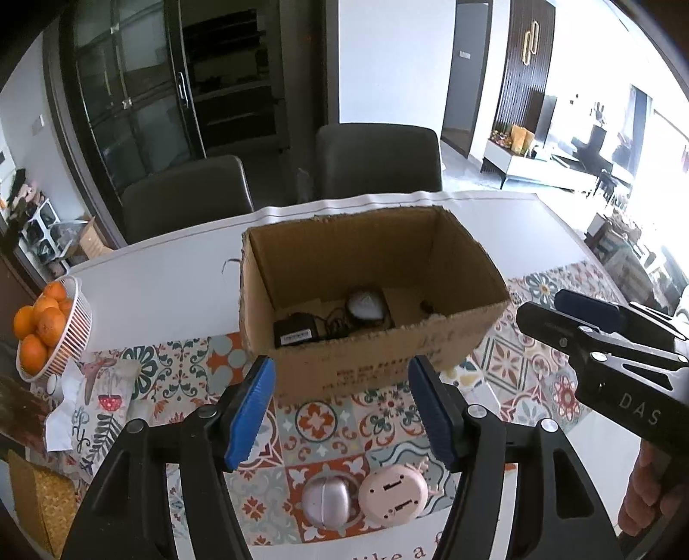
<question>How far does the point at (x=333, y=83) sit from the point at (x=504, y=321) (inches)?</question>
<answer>47.4 inches</answer>
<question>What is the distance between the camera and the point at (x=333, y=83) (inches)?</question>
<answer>37.1 inches</answer>
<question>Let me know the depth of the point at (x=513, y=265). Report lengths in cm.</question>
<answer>44.1 centimeters</answer>
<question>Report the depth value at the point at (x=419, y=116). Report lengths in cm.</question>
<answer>115.7 centimeters</answer>
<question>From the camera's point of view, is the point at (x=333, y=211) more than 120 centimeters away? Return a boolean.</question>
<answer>False</answer>
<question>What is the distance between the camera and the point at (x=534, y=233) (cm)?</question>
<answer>51.3 centimeters</answer>
